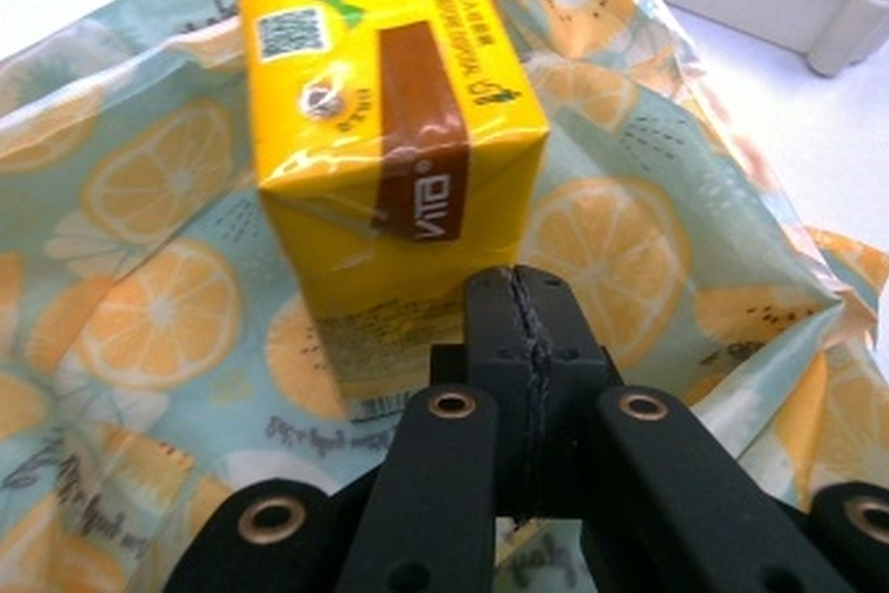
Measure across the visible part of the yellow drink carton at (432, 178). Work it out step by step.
True span ≈ 3.8 cm
Opposite edges: (261, 195), (535, 169)
Span in the image = √((535 − 261)² + (195 − 169)²) = 275 px
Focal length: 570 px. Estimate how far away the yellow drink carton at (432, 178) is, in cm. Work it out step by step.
Distance from the camera = focal length × true span ÷ span in the image = 570 × 3.8 ÷ 275 = 7.9 cm
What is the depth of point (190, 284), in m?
0.18
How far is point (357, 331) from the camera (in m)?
0.11
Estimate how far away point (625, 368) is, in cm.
13.4
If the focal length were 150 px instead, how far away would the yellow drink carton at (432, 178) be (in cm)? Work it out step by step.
Distance from the camera = focal length × true span ÷ span in the image = 150 × 3.8 ÷ 275 = 2.1 cm
